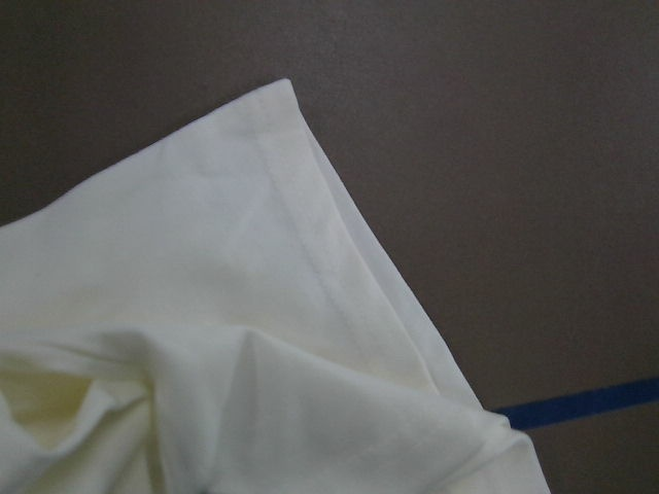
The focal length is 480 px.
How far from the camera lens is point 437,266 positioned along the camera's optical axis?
188mm

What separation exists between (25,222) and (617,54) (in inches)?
10.24

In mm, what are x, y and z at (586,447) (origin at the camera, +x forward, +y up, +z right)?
(191, -81, 103)

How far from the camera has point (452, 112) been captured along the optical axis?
200mm

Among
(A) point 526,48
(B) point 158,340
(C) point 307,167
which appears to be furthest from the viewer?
(A) point 526,48

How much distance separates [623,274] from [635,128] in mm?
71

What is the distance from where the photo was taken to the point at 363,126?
0.190 metres

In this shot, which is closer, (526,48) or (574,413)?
(574,413)

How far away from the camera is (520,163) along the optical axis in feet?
0.671

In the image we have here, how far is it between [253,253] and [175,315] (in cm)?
3.2

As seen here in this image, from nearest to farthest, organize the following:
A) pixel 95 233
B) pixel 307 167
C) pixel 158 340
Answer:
pixel 158 340 → pixel 95 233 → pixel 307 167

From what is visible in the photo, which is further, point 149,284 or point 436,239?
point 436,239

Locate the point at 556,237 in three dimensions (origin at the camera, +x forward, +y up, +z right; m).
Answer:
(0.203, 0.004, 0.096)

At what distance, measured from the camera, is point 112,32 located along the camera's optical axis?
0.564 ft

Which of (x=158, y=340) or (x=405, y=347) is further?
(x=405, y=347)

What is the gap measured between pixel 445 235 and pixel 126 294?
0.119 meters

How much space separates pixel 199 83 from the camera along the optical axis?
6.96 inches

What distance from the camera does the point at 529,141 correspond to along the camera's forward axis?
0.681ft

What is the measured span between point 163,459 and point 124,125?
112 millimetres

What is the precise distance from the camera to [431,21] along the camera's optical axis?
0.672ft

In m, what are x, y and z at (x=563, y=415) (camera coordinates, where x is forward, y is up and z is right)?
(0.191, -0.068, 0.094)

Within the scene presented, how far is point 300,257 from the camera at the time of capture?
0.554ft

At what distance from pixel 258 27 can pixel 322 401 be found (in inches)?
5.59
